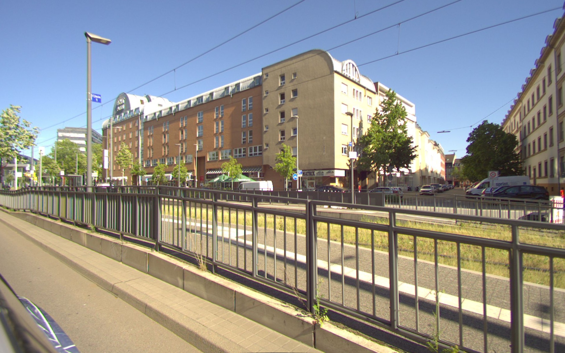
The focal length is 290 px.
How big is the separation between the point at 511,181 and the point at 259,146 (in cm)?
3289

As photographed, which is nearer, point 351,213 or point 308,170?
point 351,213

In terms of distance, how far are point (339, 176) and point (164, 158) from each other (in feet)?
152

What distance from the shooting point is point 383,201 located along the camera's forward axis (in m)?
13.4

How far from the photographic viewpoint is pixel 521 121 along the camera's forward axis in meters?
48.0

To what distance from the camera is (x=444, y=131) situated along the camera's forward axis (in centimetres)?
4155

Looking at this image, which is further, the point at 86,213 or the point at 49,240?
the point at 49,240

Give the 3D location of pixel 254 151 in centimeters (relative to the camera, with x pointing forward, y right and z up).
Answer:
(5328, -422, 418)

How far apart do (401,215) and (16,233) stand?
1334 cm

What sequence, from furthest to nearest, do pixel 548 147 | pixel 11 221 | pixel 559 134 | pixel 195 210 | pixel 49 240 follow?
pixel 548 147
pixel 559 134
pixel 195 210
pixel 11 221
pixel 49 240

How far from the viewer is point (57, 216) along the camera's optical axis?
8.22 metres

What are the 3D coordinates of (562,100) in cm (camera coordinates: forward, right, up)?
(2773, 2684, 692)

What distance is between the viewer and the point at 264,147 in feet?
151

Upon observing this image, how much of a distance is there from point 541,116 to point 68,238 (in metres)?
47.8

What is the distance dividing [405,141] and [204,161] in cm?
3881

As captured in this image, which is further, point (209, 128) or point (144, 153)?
point (144, 153)

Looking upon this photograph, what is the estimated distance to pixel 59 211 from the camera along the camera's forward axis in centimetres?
828

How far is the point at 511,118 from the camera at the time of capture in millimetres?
59391

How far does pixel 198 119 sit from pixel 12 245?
55394 mm

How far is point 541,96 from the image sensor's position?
1407 inches

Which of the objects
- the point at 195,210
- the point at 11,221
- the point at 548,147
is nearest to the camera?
the point at 11,221

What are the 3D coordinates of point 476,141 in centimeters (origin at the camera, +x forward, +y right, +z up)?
(4723, 3189, 535)

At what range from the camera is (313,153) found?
130ft
